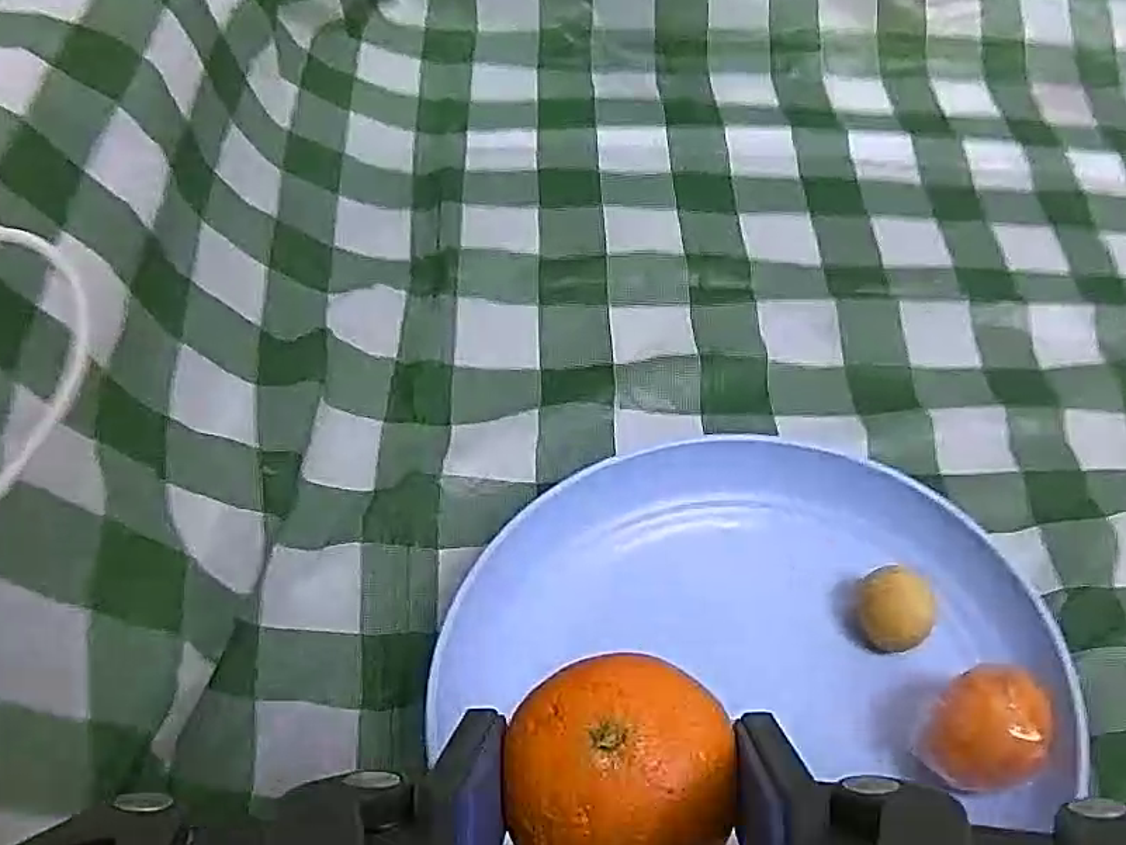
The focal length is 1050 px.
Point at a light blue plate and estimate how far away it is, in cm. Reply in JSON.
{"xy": [707, 554], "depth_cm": 35.1}
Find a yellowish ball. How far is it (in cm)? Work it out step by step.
Pixel: (894, 606)
Opposite edges: (895, 565), (895, 651)
Apparent size = 651 − 565 = 86 px
Actual size ≈ 2.8 cm
Depth = focal length × actual size / apparent size = 1050 × 2.8 / 86 = 34.2 cm
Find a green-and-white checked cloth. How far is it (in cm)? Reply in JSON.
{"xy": [543, 9], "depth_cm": 52.2}
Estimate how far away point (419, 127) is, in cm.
48.3
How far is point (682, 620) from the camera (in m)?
0.338
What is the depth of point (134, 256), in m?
0.308
